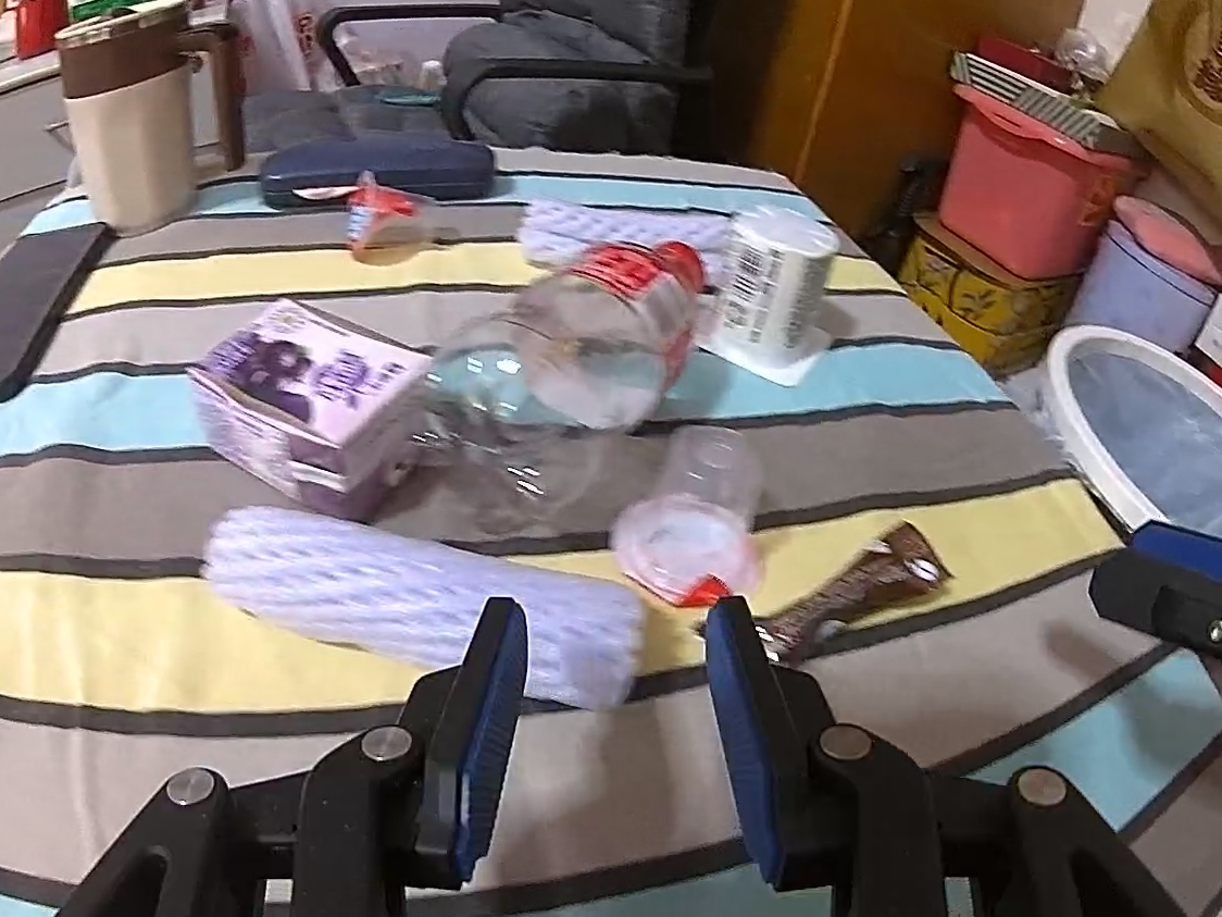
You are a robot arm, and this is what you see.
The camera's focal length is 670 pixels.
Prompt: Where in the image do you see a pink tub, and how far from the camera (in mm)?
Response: [1027, 182], 674 mm

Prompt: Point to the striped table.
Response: [87, 660]

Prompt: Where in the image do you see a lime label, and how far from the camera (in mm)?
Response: No lime label in view, so I can't say.

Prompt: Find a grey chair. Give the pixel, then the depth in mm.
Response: [587, 19], 613 mm

